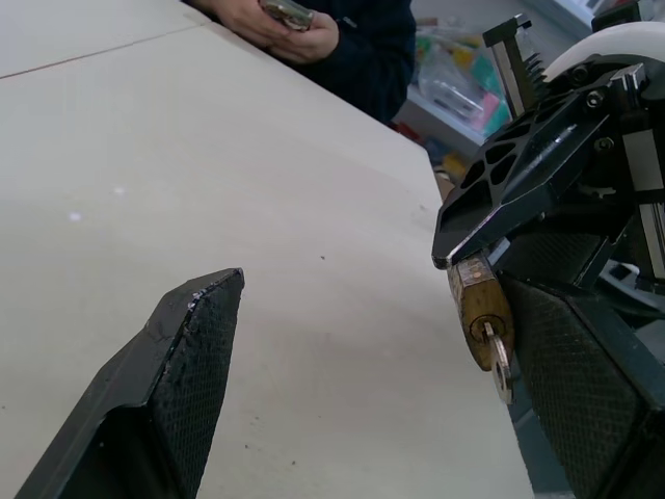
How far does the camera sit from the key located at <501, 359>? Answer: approx. 0.087m
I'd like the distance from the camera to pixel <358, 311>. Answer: approx. 0.264m
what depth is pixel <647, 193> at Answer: approx. 0.121m
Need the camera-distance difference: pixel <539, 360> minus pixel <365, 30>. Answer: approx. -0.700m
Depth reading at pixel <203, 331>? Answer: approx. 0.075m
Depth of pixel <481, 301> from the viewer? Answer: approx. 0.090m
